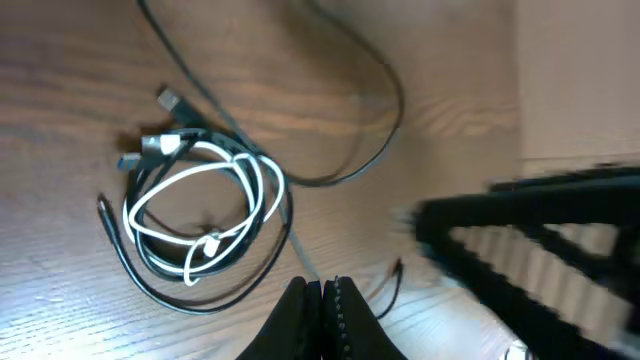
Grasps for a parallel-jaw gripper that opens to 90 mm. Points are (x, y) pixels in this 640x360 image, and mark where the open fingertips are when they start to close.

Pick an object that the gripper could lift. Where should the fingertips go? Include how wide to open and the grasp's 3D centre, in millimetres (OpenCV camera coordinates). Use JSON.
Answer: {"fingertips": [[147, 111], [224, 191]], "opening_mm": 86, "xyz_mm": [-109, -22, 263]}

